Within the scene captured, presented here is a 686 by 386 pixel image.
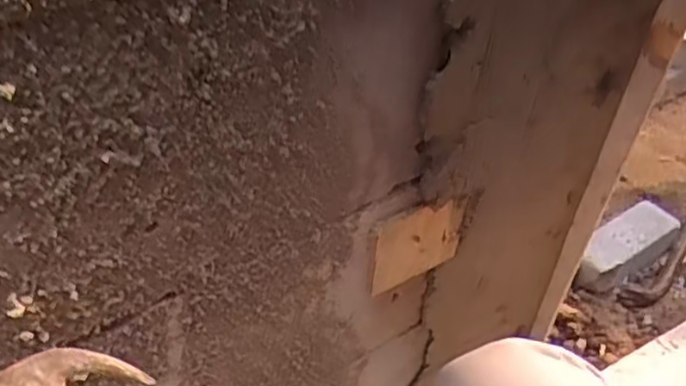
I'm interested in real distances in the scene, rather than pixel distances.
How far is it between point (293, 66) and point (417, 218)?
0.20 m

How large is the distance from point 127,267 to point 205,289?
0.207 ft

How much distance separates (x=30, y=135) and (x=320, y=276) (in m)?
0.25

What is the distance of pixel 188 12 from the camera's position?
0.977 feet

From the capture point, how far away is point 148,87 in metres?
0.32

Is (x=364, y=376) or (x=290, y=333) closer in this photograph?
(x=290, y=333)

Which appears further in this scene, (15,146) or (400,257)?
(400,257)

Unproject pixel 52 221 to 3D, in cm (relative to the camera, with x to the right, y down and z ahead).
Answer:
(-14.1, 1.4, 33.2)

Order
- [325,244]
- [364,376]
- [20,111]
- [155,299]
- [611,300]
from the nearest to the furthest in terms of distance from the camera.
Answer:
[20,111], [155,299], [325,244], [364,376], [611,300]

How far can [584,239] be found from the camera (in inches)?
27.83

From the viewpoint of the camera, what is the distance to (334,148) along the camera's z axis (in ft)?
1.38

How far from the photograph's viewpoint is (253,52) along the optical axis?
1.102 feet

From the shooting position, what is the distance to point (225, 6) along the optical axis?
0.31m

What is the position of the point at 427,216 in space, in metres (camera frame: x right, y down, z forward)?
(0.065, 0.018, 0.525)

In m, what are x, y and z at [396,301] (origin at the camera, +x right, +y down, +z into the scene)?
(0.046, 0.093, 0.590)

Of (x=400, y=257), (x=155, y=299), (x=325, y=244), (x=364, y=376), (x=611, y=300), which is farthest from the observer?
(x=611, y=300)

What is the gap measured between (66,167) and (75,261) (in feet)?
0.21

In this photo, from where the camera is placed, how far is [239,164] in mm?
378

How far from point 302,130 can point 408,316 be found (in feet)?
0.93

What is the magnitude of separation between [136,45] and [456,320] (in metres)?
0.48

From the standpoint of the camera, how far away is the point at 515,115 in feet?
1.52

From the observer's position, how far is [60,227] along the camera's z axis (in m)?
0.34
